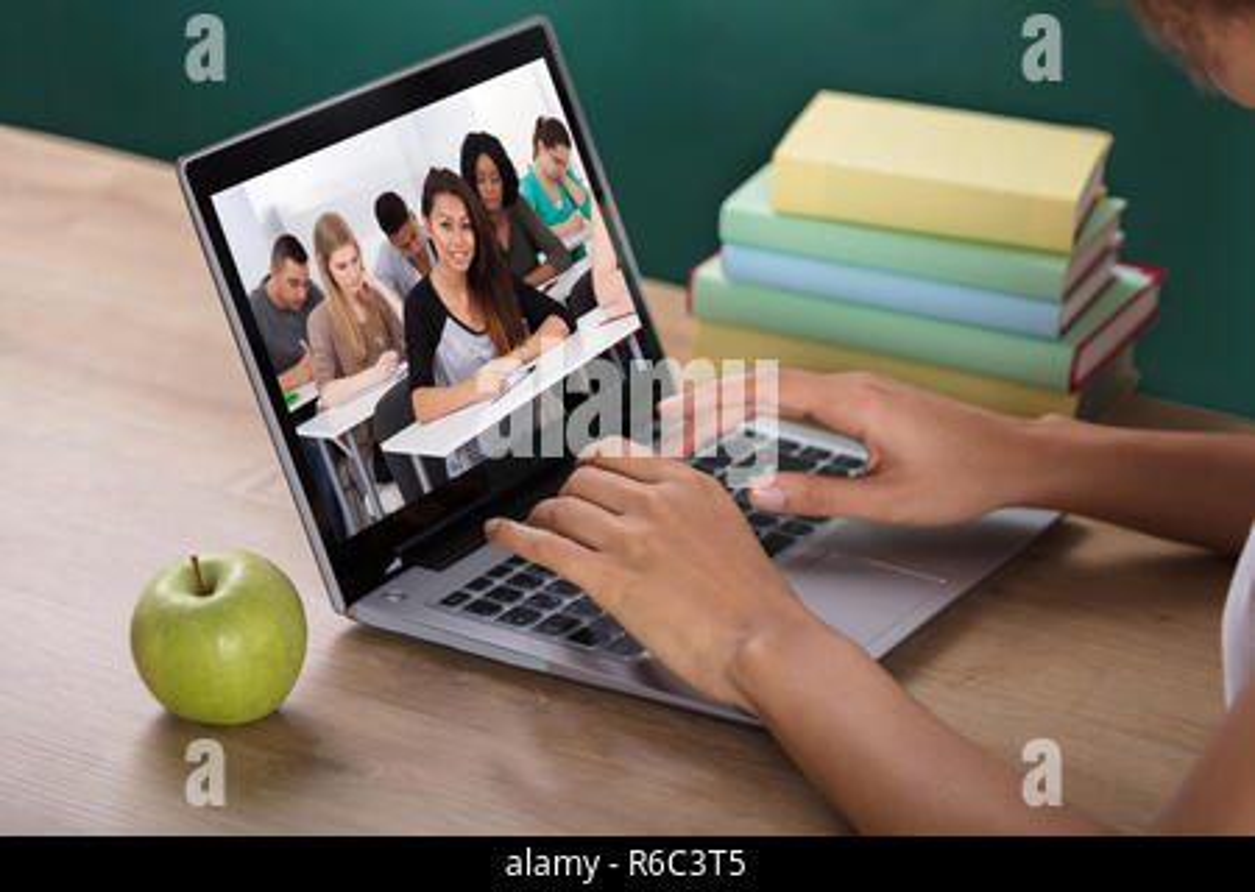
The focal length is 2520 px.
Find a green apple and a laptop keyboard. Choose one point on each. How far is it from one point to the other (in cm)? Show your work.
Green apple: pixel (218, 636), depth ≈ 108.1 cm
Laptop keyboard: pixel (578, 611), depth ≈ 115.4 cm
Gap across the image ≈ 15.3 cm
Depth gap = 115.4 - 108.1 = 7.3 cm
Distance = √(gap across the image² + depth gap²) = √(15.3² + 7.3²) = 17.0 cm
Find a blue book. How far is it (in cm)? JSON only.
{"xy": [921, 291], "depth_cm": 136.1}
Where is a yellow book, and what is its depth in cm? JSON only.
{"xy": [916, 372], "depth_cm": 138.2}
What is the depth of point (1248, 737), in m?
0.968
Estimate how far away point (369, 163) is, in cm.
117.4
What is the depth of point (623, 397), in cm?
130.7
